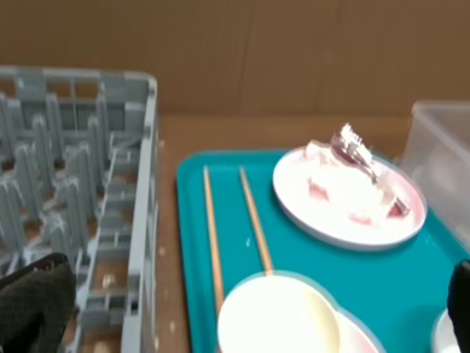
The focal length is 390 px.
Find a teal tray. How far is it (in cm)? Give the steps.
Location: (387, 284)
Edges: (183, 252), (466, 252)
Size in pixels = 466 - 183 = 283 px
Physical size ~ 30.7 cm
Depth = focal length * physical size / size in pixels = 390 * 30.7 / 283 = 42.3 cm
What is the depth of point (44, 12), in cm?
52.7
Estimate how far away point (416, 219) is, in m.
0.46
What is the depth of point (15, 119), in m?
0.48
